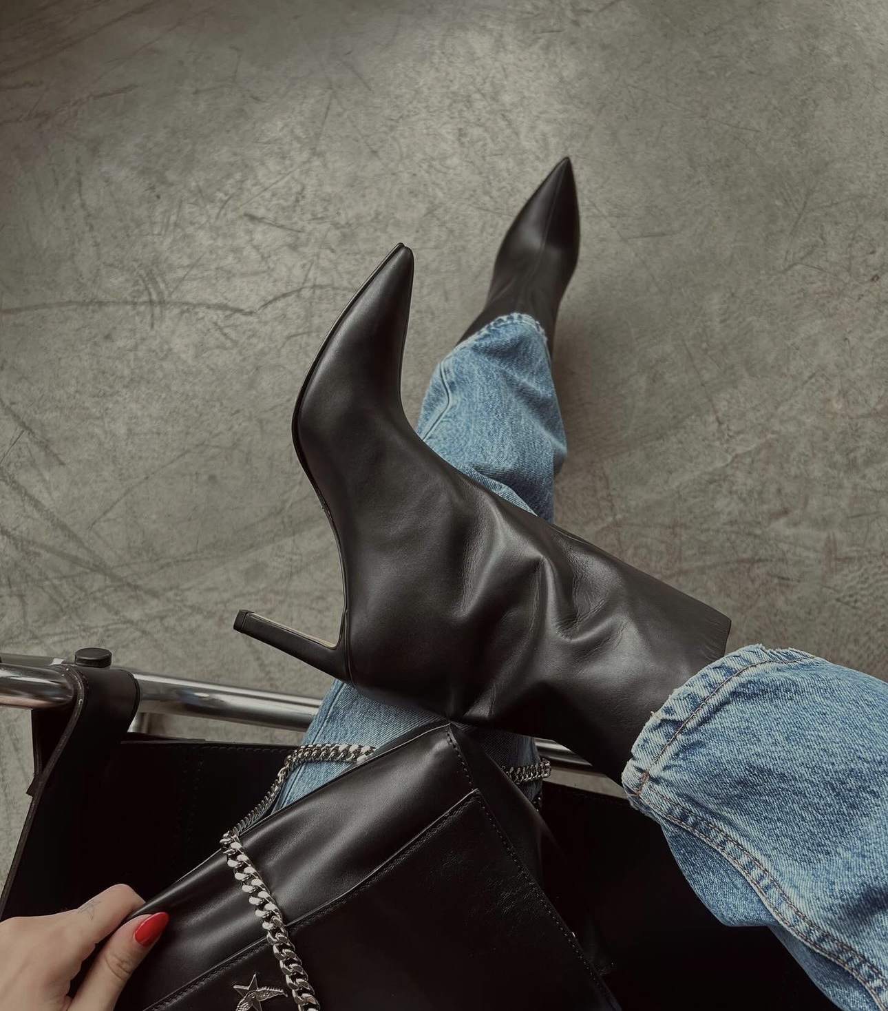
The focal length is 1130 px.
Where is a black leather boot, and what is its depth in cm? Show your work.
Pixel: (469, 569)
Endpoints: (303, 387), (630, 747)
Size in the image = √((630 − 303)² + (747 − 387)²) = 486 px
Physical size ≈ 29.8 cm
Depth = focal length × physical size ÷ size in the image = 1130 × 29.8 ÷ 486 = 69.3 cm
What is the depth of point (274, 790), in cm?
66.3
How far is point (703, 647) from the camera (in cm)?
64.5
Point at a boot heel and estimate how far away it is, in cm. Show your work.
Pixel: (294, 643)
Endpoints: (235, 618), (345, 665)
Size in the image = √((345 − 235)² + (665 − 618)²) = 120 px
Physical size ≈ 7.7 cm
Depth = focal length × physical size ÷ size in the image = 1130 × 7.7 ÷ 120 = 72.5 cm
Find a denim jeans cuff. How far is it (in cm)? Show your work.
Pixel: (693, 711)
Endpoints: (622, 775), (762, 646)
Size in the image = √((762 − 622)² + (775 − 646)²) = 190 px
Physical size ≈ 10.2 cm
Depth = focal length × physical size ÷ size in the image = 1130 × 10.2 ÷ 190 = 60.7 cm
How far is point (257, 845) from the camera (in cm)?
57.2
